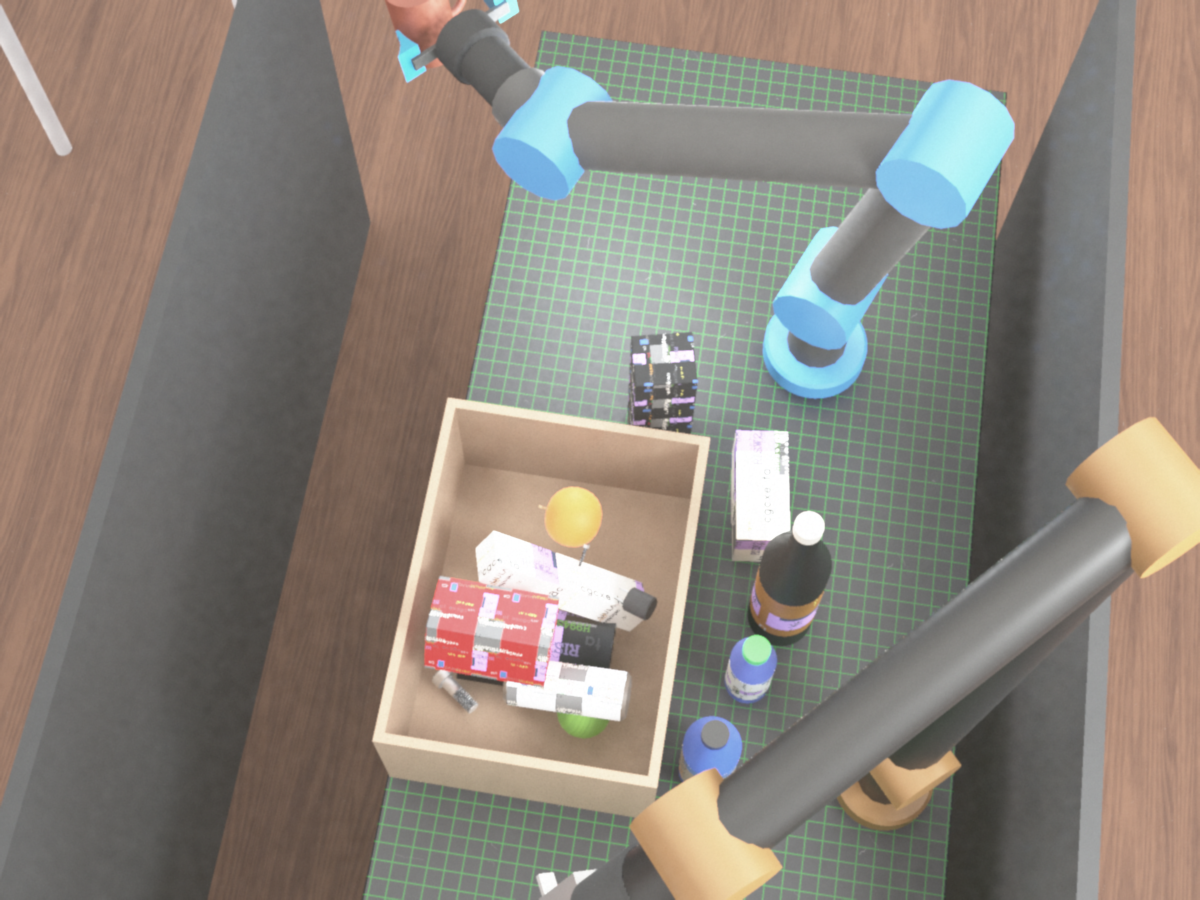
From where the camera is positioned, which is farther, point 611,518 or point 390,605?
point 390,605

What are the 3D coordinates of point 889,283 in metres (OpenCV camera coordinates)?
(0.370, -0.213, 2.206)

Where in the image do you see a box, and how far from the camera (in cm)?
(491, 631), 180.7 cm

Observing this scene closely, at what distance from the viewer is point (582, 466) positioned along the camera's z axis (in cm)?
204.7

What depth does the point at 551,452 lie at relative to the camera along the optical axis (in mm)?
2023

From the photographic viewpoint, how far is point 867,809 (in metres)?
1.908

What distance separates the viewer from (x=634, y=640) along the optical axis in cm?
201.6

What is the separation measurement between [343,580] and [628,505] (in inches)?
30.05

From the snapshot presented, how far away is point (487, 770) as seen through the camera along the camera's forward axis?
6.029 feet

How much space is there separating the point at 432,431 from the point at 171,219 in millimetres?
607

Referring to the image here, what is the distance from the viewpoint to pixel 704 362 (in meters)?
2.161

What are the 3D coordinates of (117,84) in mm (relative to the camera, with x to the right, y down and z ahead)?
(-855, -647, 3054)

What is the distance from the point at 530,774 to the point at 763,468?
463 mm

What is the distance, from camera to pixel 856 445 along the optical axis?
2.118m

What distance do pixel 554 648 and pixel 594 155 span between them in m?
0.553

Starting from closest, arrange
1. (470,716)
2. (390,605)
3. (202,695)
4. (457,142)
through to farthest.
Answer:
(470,716)
(202,695)
(390,605)
(457,142)

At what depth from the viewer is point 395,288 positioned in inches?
114.04

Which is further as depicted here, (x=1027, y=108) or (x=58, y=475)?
(x=1027, y=108)
